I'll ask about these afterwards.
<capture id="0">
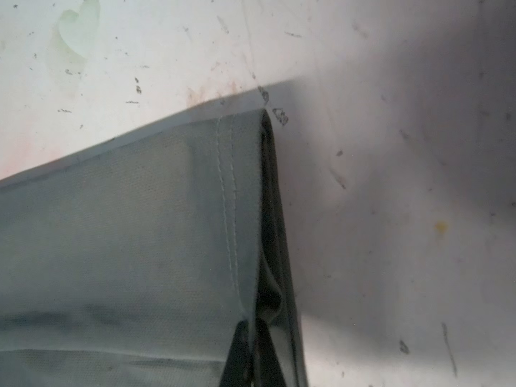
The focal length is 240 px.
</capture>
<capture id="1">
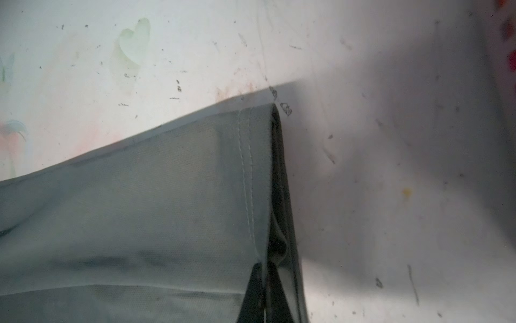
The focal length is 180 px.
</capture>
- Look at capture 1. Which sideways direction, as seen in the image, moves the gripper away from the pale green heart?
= right
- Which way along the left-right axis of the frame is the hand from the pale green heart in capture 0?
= right
